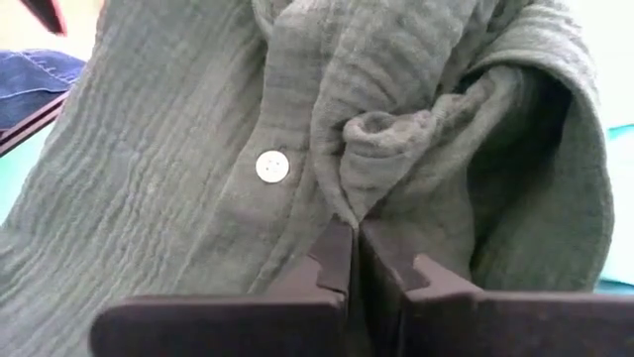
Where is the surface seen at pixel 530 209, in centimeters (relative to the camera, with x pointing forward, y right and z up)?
(10.6, 7.1, -1.0)

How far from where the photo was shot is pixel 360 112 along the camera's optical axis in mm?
95

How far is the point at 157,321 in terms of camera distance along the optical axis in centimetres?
3.4

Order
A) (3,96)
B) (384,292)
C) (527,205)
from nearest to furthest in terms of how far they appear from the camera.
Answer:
1. (384,292)
2. (527,205)
3. (3,96)

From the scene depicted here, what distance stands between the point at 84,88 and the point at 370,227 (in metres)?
0.134

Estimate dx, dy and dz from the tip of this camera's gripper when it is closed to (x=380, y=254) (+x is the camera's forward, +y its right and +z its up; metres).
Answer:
(-0.034, 0.004, 0.001)

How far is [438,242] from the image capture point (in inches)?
4.06

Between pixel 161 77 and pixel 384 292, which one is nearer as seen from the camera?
pixel 384 292

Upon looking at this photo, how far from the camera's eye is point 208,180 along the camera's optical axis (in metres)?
0.121

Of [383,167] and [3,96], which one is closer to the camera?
[383,167]

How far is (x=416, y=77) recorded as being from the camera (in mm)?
94

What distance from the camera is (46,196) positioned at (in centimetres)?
13.6

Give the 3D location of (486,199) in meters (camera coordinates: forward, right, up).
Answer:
(0.115, 0.061, -0.007)

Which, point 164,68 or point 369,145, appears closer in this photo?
point 369,145

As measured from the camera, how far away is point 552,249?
0.101 m

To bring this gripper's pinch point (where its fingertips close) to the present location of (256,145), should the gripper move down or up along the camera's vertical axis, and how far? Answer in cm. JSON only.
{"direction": "up", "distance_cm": 3.1}

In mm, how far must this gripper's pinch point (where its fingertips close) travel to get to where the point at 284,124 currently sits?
43

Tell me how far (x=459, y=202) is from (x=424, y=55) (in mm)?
46

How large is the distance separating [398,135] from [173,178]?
0.288ft

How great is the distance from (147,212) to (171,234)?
1.6 centimetres

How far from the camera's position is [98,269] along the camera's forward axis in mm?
128

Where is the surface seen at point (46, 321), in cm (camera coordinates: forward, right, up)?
(12.4, -10.7, -5.6)

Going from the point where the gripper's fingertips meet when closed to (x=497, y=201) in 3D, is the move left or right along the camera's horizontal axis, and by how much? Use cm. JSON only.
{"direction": "right", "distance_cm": 5.4}

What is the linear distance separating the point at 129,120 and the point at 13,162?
0.542 feet

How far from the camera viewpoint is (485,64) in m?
0.097

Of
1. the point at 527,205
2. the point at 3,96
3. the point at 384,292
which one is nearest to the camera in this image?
the point at 384,292

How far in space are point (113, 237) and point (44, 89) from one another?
1.378ft
